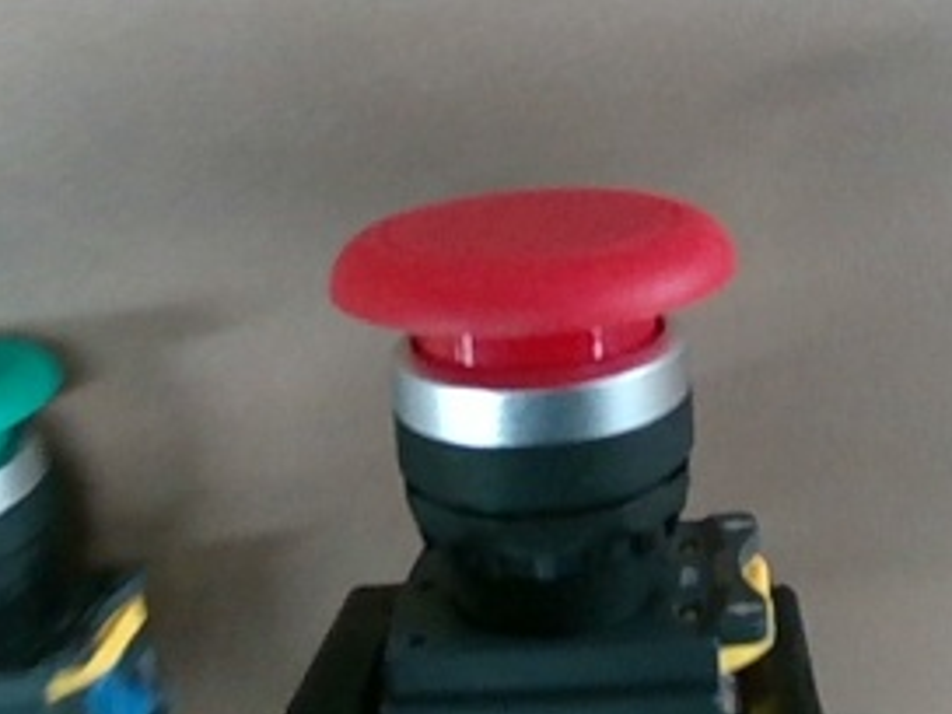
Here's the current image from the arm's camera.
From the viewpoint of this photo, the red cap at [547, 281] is 12.7 cm away.
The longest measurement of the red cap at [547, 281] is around 3.9 cm.
